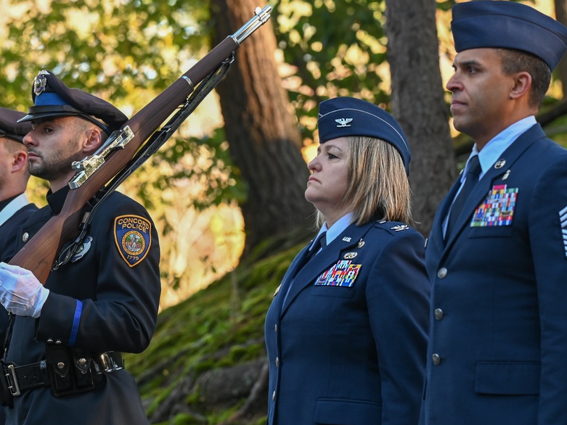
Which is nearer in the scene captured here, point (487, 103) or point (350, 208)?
point (487, 103)

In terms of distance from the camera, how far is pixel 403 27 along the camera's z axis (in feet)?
42.5

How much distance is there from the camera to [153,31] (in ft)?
73.4

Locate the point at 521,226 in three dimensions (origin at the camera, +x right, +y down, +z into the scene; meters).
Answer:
(0.66, 0.04, 5.48)

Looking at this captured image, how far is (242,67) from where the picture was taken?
1905 centimetres

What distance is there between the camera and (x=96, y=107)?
8.27 meters

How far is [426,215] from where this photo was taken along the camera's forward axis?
487 inches

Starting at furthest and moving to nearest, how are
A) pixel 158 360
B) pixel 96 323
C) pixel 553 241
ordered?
pixel 158 360 → pixel 96 323 → pixel 553 241

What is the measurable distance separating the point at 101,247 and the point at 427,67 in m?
5.56

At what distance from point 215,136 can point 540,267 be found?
48.9 ft

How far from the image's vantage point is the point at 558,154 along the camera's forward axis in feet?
18.1

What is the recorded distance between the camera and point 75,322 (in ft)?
23.7

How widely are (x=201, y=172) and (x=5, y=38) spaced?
613 centimetres

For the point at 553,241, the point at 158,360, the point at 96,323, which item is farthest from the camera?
the point at 158,360

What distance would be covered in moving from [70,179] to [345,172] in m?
1.28

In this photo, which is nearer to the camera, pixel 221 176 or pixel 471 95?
pixel 471 95

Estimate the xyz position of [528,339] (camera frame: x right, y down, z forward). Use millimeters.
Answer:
(665, 346, 5380)

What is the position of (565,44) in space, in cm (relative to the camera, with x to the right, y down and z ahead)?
(86, -51, 602)

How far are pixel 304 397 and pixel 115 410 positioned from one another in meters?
1.07

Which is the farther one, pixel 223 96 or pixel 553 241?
pixel 223 96

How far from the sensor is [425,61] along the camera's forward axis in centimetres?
1291

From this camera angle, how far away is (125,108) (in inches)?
905

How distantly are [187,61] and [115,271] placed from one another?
15142mm
